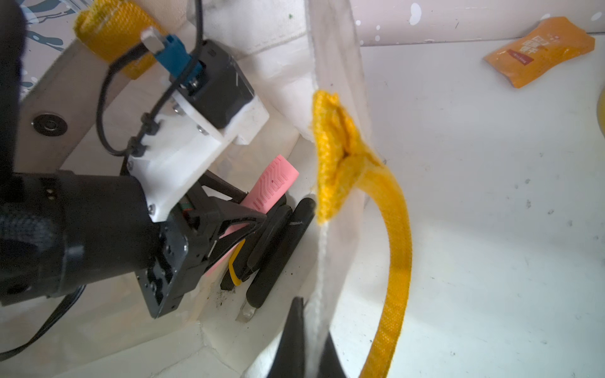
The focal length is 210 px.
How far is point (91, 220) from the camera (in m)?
0.094
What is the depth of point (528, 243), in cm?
21.6
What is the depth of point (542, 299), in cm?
20.0
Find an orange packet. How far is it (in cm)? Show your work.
Position in the image: (530, 57)
Edge pixels: (530, 32), (549, 68)
Apparent size = √((549 − 530)² + (68 − 32)²) = 41 px
Physical size ≈ 5.3 cm
Distance = focal length × physical size / apparent size = 210 × 5.3 / 41 = 27.1 cm
